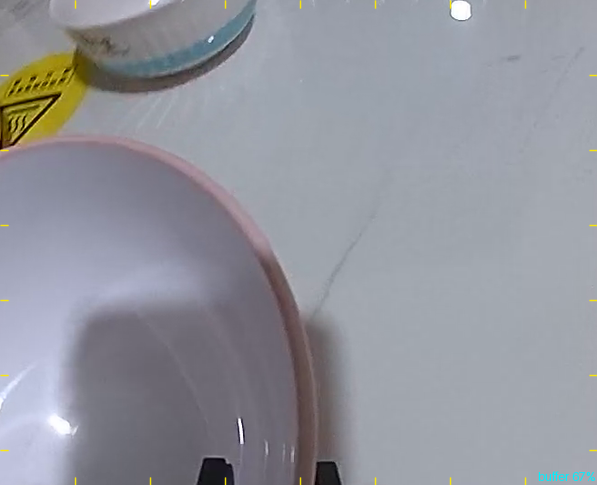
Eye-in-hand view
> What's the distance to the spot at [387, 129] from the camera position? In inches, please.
9.8
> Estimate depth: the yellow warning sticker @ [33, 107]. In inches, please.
12.8
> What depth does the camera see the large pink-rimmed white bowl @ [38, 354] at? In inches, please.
6.6
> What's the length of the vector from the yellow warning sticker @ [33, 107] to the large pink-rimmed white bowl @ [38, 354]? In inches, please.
8.6
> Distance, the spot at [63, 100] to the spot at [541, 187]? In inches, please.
10.7
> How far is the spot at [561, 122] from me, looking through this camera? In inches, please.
9.2
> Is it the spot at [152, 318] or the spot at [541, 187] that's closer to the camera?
spot at [152, 318]
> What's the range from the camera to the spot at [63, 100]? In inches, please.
12.5
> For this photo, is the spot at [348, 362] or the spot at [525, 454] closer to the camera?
spot at [525, 454]
